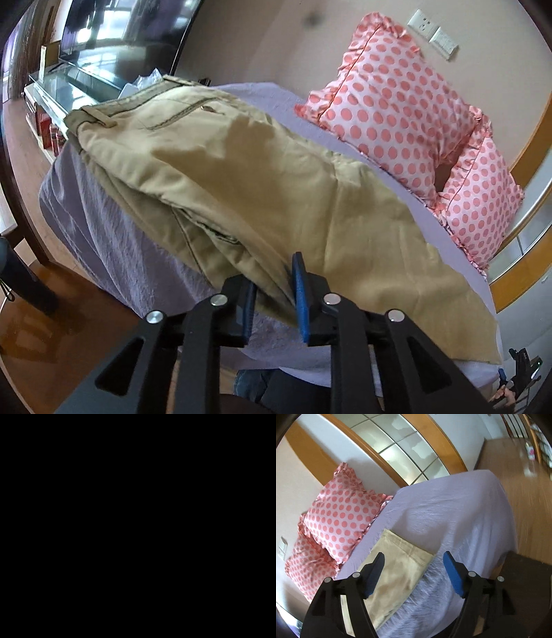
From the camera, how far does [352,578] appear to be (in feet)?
0.225

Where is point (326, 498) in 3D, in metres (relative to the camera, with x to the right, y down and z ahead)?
(-0.448, -0.142, 0.394)

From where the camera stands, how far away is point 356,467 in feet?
1.811

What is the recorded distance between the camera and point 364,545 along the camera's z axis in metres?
0.365

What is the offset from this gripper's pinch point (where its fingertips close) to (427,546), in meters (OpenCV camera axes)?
(0.020, -0.004, 0.035)

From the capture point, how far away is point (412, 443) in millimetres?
1066

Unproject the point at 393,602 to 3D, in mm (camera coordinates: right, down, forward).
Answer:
(-31, 115, 128)

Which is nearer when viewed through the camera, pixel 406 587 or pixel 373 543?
pixel 406 587

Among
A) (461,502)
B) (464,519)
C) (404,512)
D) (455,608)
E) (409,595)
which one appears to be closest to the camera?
(455,608)

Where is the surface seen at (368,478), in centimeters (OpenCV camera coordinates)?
(-30.4, -32.2, 61.0)

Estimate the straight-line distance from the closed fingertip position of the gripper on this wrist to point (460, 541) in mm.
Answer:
64

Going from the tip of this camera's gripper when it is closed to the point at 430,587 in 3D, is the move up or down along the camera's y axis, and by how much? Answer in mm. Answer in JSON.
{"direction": "down", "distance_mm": 41}

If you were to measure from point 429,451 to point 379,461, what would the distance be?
95.7 centimetres

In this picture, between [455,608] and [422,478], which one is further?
[422,478]

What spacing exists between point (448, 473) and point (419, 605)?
5.784ft

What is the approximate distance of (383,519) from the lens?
15.32 inches

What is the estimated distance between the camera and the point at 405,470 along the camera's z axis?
1092 millimetres

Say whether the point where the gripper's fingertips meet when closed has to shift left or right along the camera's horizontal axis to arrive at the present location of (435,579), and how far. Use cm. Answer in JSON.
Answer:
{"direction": "right", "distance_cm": 2.6}

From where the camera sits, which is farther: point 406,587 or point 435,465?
point 435,465

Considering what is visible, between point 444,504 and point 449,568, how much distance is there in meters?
0.144

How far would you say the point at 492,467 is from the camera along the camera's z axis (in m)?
1.274

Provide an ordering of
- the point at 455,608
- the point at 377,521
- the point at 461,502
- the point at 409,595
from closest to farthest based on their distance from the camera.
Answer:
the point at 455,608 < the point at 409,595 < the point at 461,502 < the point at 377,521

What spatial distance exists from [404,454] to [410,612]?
1345 millimetres

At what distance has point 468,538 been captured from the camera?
0.418 feet

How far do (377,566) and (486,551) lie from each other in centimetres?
13.0

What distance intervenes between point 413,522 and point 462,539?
12.5 centimetres

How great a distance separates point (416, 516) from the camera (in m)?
0.246
